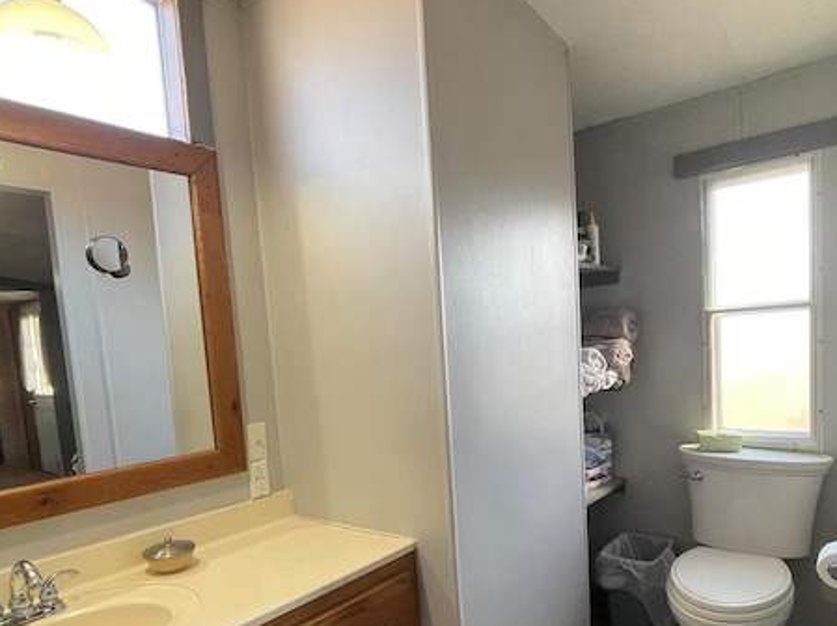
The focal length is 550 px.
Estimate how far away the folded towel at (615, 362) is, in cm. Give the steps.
Endpoints: (583, 338), (628, 382)
True size ≈ 27.6 cm
Size in pixels = √((628 − 583)² + (382 − 338)²) = 63 px
Depth = focal length × true size / size in pixels = 550 × 27.6 / 63 = 241.0 cm
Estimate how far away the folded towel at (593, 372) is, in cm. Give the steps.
Endpoints: (585, 347), (588, 396)
True size ≈ 20.4 cm
Size in pixels = √((588 − 585)² + (396 − 347)²) = 49 px
Depth = focal length × true size / size in pixels = 550 × 20.4 / 49 = 229.0 cm
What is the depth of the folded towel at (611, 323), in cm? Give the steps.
Endpoints: (582, 323), (640, 327)
True size ≈ 26.5 cm
Size in pixels = √((640 − 582)² + (327 − 323)²) = 58 px
Depth = focal length × true size / size in pixels = 550 × 26.5 / 58 = 251.3 cm
